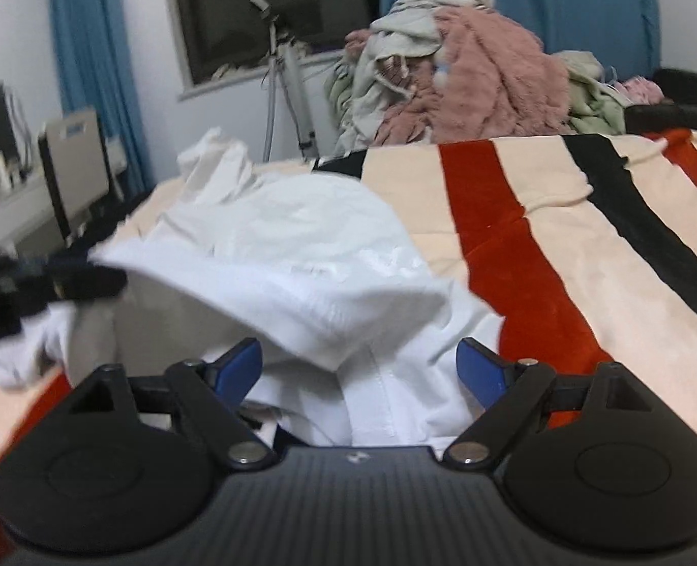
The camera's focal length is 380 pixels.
Which object, the surface at (389, 93) or the surface at (135, 143), has more distance to the camera? Answer: surface at (135, 143)
I need to know if the stand at (292, 86) is closer than 220 centimeters to the camera. (Y/N) Answer: Y
how far is the surface at (282, 102) from the surface at (316, 41) in real life
(in cm) Answer: 40
Looking at this photo, is the surface at (541, 34) or the surface at (424, 235) farther from where the picture was taken? Answer: surface at (541, 34)
what depth is the surface at (282, 102) at
(in cm) Answer: 140
How far off is the surface at (316, 41) from whoever took this picture, in cm? Answer: 148
How far off is the stand at (292, 86) from the surface at (541, 34), in cm? Answer: 111
distance camera the surface at (630, 291)
(in cm) Answer: 26
